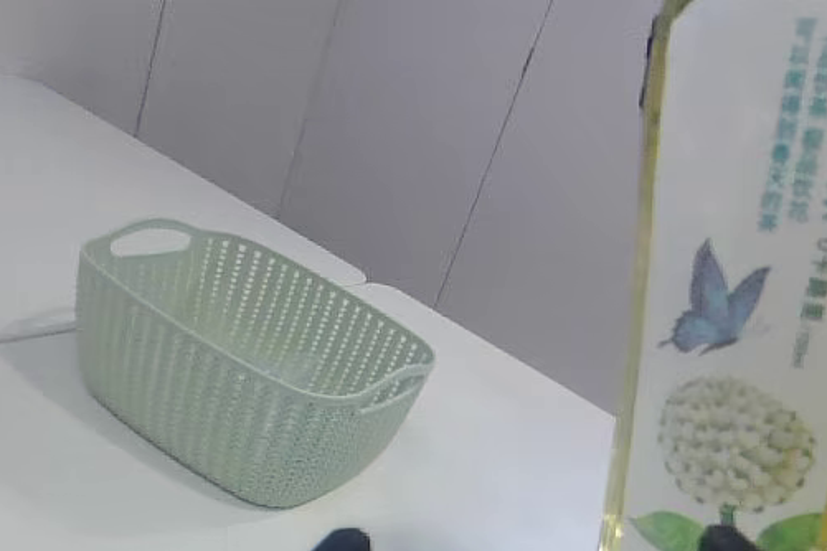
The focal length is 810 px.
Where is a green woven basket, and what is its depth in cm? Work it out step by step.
Location: (266, 378)
Opposite edges: (80, 269), (383, 447)
Apparent span = sqrt((383 - 80)**2 + (447 - 269)**2) = 351 px
Real span ~ 20.9 cm
Distance = focal length * real span / apparent span = 810 * 20.9 / 351 = 48.2 cm
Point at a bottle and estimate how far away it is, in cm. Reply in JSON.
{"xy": [809, 330], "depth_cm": 21.5}
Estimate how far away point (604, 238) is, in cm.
132.4
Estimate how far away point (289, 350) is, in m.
0.613
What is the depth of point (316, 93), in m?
1.462
